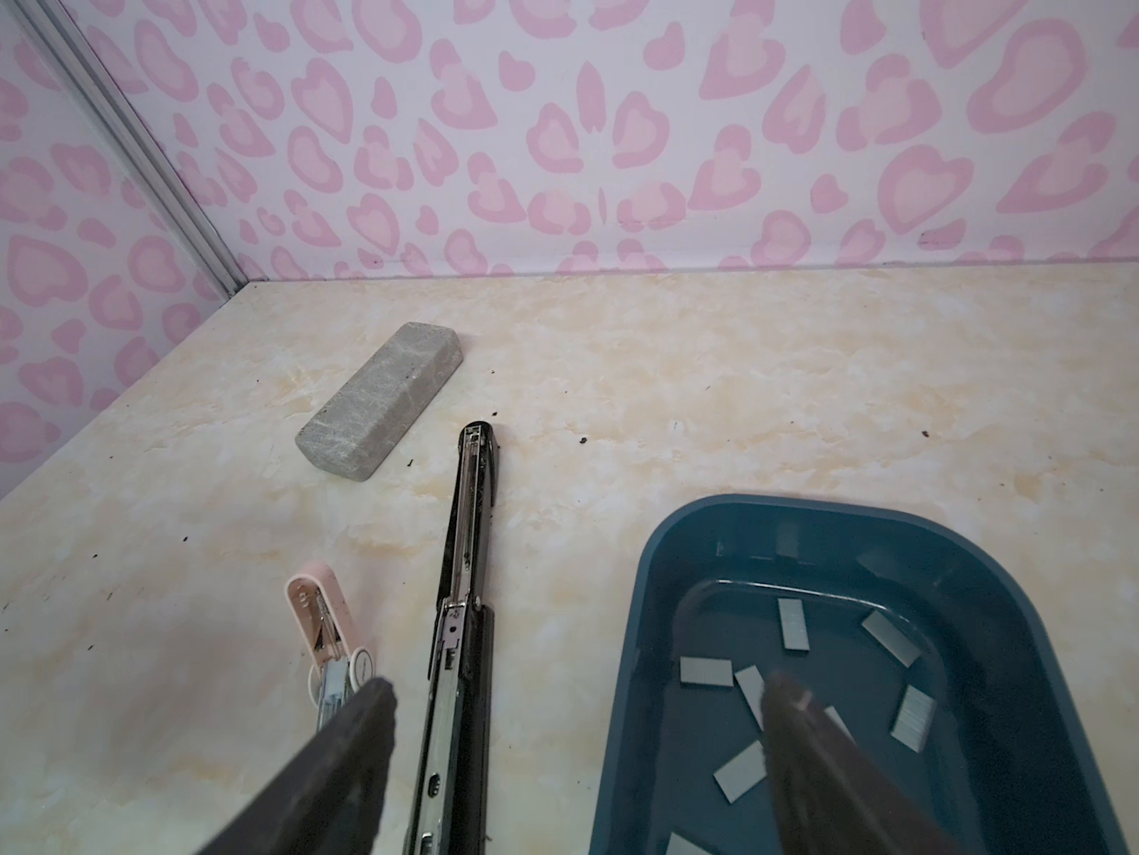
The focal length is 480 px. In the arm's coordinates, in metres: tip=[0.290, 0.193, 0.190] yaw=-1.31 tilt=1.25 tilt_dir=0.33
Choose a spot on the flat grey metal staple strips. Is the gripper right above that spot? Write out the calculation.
Flat grey metal staple strips: at (706, 672)
Where the gripper would land: (638, 823)
Error right in the image ≈ 0.040 m
Error up in the image ≈ 0.062 m
Image right, in the arm's axes = (cos(yaw), sin(yaw)) = (cos(-1.31), sin(-1.31)) = (0.258, -0.966)
Image up, in the arm's axes = (-sin(yaw), cos(yaw)) = (0.966, 0.258)
Move = error right × image right + error up × image up = 0.040 × (0.258, -0.966) + 0.062 × (0.966, 0.258) = (0.070, -0.023) m
Target = tip + move = (0.290, 0.193) + (0.070, -0.023) = (0.360, 0.170) m
Length of the move = √(0.070² + (-0.023)²) = 0.074 m
Lined up (within 0.02 m)? 0.074 ≥ 0.02, so no
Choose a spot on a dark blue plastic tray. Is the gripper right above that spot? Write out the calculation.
Dark blue plastic tray: at (781, 510)
Where the gripper would land: (638, 823)
Error right in the image ≈ 0.088 m
Error up in the image ≈ 0.114 m
Image right, in the arm's axes = (cos(yaw), sin(yaw)) = (cos(-1.31), sin(-1.31)) = (0.258, -0.966)
Image up, in the arm's axes = (-sin(yaw), cos(yaw)) = (0.966, 0.258)
Move = error right × image right + error up × image up = 0.088 × (0.258, -0.966) + 0.114 × (0.966, 0.258) = (0.133, -0.056) m
Target = tip + move = (0.290, 0.193) + (0.133, -0.056) = (0.423, 0.137) m
Length of the move = √(0.133² + (-0.056)²) = 0.144 m
Lined up (within 0.02 m)? 0.144 ≥ 0.02, so no
